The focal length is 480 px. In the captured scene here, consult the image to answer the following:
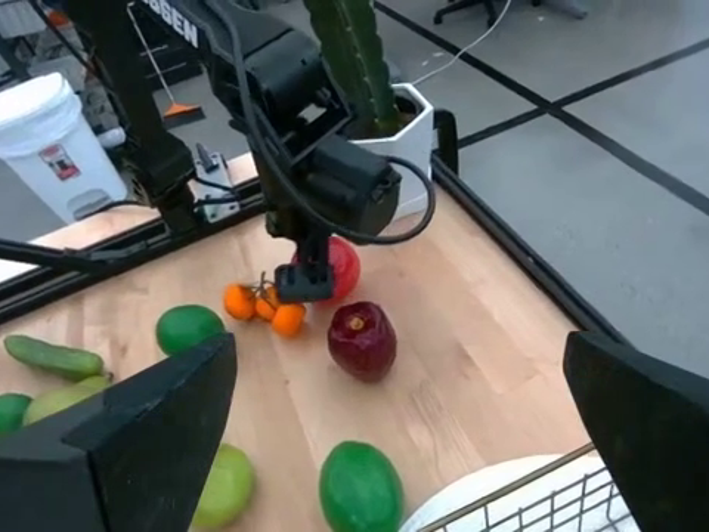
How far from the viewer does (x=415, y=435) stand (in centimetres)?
45.4

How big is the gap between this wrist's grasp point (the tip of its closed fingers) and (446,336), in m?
0.43

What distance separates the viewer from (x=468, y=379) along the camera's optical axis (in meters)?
0.48

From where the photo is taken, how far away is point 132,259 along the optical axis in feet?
2.30

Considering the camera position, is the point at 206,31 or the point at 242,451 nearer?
the point at 206,31

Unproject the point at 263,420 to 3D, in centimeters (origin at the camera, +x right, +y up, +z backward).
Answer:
(-9.5, -16.1, -49.6)

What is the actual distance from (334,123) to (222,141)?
2.41 meters

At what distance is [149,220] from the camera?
0.74m

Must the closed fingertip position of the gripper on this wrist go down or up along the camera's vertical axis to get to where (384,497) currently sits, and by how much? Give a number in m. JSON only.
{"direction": "down", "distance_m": 0.160}

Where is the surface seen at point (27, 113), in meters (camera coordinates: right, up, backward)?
(-1.335, 0.624, -1.933)

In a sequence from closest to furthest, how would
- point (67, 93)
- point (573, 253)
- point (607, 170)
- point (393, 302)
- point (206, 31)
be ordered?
point (206, 31), point (393, 302), point (573, 253), point (607, 170), point (67, 93)

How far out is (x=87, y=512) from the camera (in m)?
0.06

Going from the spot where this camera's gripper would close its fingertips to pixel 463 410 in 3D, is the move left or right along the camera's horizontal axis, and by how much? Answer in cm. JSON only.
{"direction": "right", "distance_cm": 9.5}

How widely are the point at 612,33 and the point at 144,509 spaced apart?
125.02 inches

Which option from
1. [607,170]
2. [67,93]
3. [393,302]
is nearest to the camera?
[393,302]

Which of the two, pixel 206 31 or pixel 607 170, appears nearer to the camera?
pixel 206 31

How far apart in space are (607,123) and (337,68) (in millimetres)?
1939

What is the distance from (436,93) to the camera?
2532 millimetres

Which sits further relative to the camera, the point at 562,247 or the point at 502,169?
the point at 502,169

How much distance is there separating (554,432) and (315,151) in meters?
0.32

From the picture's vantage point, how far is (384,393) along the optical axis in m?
0.49

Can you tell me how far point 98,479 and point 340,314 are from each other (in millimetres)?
415

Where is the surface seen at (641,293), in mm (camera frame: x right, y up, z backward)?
(893, -85, -1477)

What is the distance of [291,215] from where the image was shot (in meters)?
0.44

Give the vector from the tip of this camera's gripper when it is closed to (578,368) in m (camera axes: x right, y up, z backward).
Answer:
(0.038, -0.003, 0.007)

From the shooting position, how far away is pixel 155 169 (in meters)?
0.62

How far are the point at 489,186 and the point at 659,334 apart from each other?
2.753 feet
